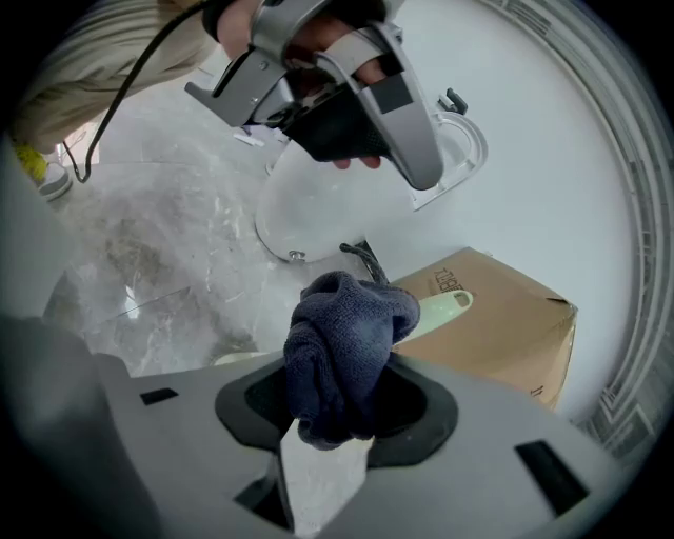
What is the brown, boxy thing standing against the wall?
A cardboard box
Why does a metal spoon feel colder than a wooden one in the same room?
Metal conducts heat away from your hand faster than wood does.
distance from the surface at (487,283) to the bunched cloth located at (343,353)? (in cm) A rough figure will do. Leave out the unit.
56
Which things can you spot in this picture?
Toilet, dark blue cloth, cardboard box, grippers, shoe, cable, pale green handle
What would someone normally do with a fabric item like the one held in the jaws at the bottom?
Wiping or drying things
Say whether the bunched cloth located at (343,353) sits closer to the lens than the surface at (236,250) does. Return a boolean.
True
